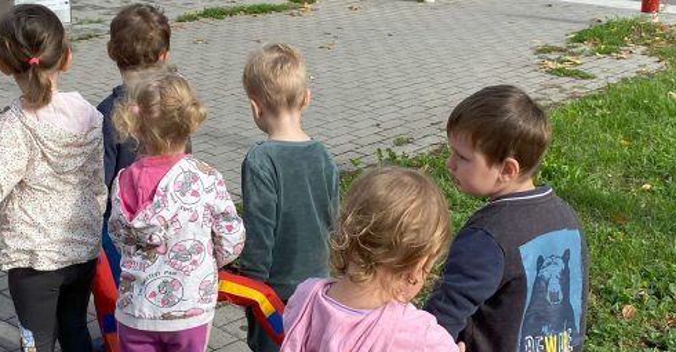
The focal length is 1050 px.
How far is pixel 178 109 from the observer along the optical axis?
8.84ft

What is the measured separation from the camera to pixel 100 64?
8.31 meters

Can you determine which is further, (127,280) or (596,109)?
(596,109)

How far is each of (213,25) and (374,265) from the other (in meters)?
8.20

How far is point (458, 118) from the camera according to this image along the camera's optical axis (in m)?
2.56

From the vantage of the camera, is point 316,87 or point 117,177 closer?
point 117,177

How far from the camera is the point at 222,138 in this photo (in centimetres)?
634

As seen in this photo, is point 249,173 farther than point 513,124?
Yes

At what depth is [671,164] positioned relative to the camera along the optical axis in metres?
5.64

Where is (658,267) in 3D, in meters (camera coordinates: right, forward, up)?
(1.29, 4.41, -0.36)

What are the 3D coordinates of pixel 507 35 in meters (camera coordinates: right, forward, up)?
(1.54, 9.76, 1.30)

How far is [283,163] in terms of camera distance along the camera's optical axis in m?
2.94

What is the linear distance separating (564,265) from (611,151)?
11.5 ft

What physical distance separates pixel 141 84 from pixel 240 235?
49 centimetres

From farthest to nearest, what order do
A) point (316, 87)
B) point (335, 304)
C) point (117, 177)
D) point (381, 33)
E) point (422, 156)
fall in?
point (381, 33) → point (316, 87) → point (422, 156) → point (117, 177) → point (335, 304)

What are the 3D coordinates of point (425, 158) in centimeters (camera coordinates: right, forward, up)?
(48, 588, 10)

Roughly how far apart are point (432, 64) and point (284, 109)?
5.67 metres

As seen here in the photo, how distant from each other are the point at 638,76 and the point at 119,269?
571 cm

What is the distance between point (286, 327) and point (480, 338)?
0.50 m

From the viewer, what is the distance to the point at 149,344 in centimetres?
286

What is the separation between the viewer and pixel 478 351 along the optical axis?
8.36 ft

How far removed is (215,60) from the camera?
855 centimetres

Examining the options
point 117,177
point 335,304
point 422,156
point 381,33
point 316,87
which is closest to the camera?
point 335,304
